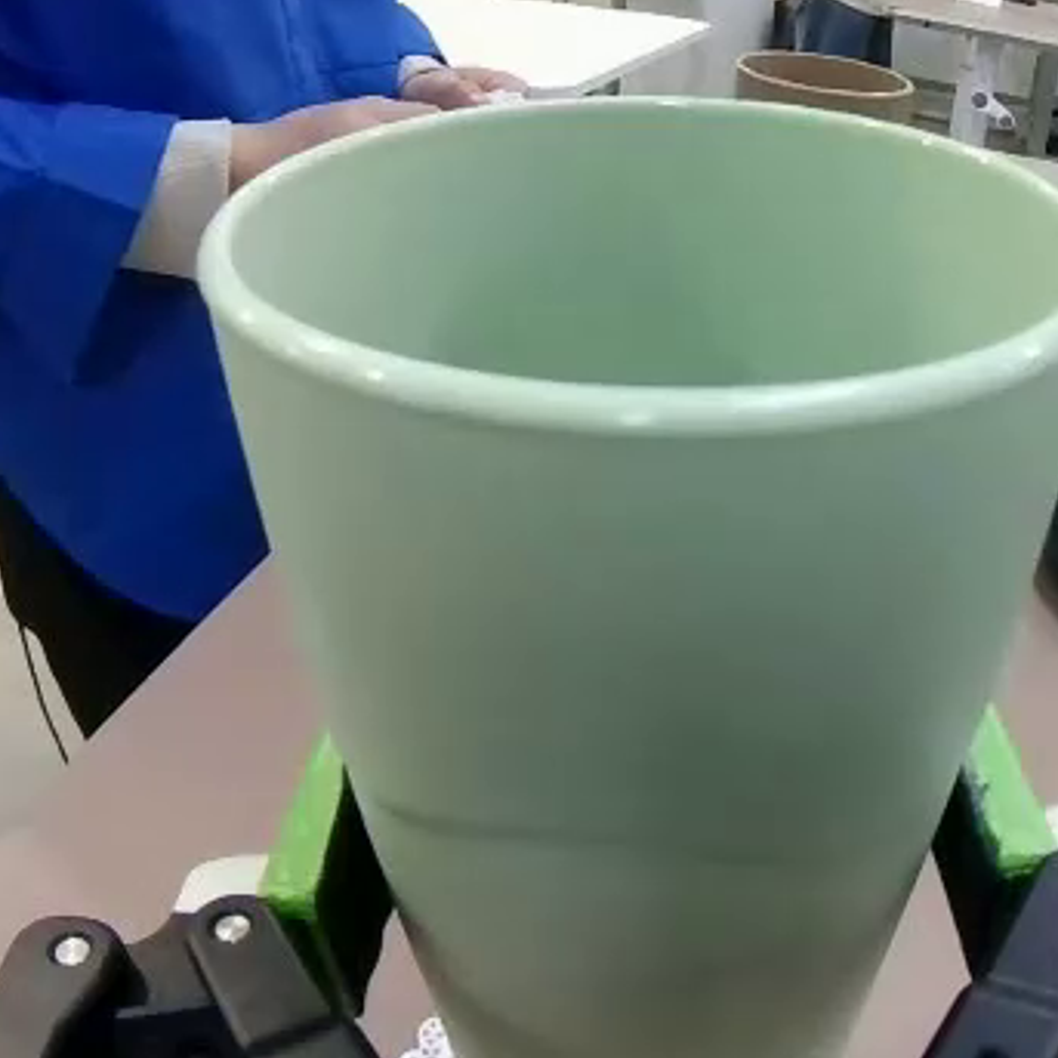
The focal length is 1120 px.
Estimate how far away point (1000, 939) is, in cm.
8.6
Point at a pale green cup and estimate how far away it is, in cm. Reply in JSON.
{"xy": [658, 421], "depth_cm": 6.3}
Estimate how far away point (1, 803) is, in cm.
119.5
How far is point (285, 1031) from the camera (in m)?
0.08
